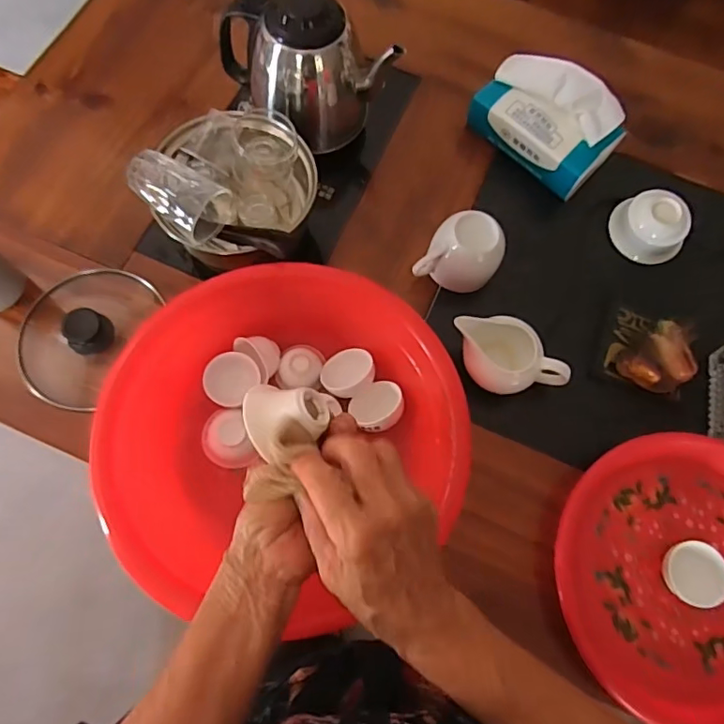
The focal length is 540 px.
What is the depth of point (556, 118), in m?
0.578
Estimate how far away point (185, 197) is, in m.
0.481
